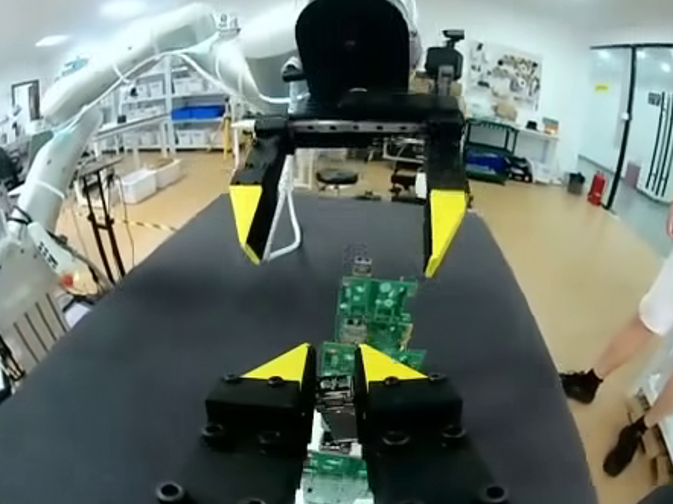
Checking: how far is pixel (113, 329) from my camera right now? Reply in plain English.

Roughly 0.36 m.

Let me know the depth of pixel (172, 66). Reply in plain English.

I'd say 3.85 m.

What's the depth to pixel (69, 235)? Reply in plain English.

2.11 m.

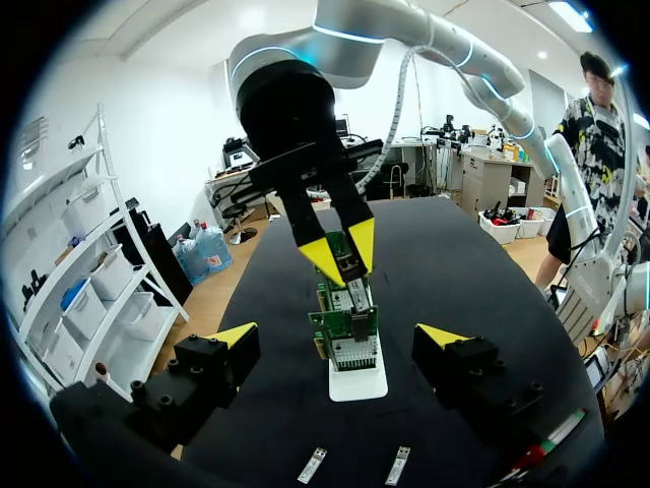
Checking: how far is pixel (437, 113) from my camera right now? Reply in plain English.

Roughly 2.35 m.

Let me know the depth of pixel (403, 326). Reply in plain English.

I'd say 0.33 m.

What's the depth to pixel (161, 266)? Reply in plain English.

1.32 m.

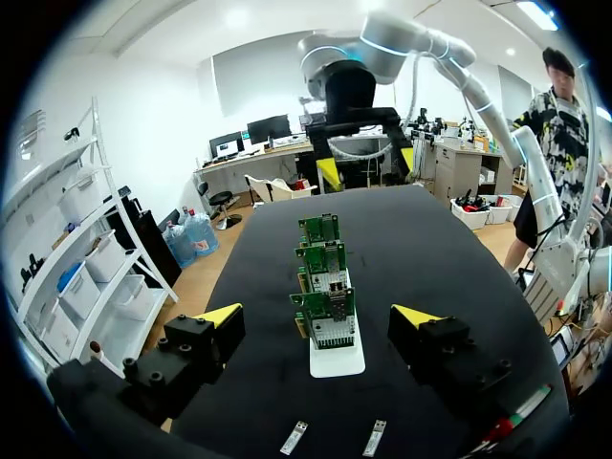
Checking: how far is pixel (375, 306) from my camera right now? Reply in plain English.

Roughly 0.33 m.

Let me know the depth of pixel (264, 162). Reply in plain English.

I'd say 2.94 m.

What's the depth to pixel (304, 92)? Reply in plain English.

2.40 m.

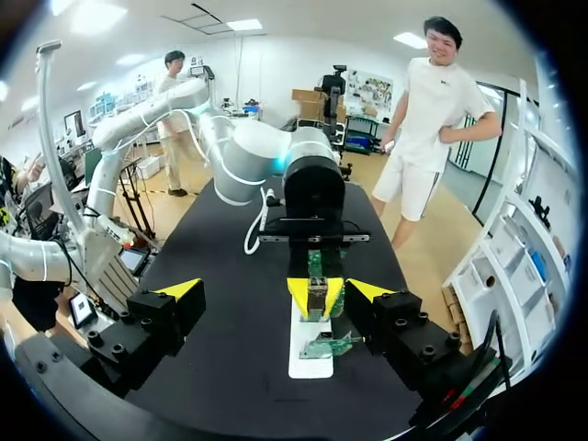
Checking: how far is pixel (173, 259) from my camera right now? Reply in plain English.

Roughly 0.45 m.

Let me know the depth of pixel (307, 190). Reply in plain English.

I'd say 0.22 m.

What's the depth to pixel (118, 175)? Reply in plain English.

0.56 m.

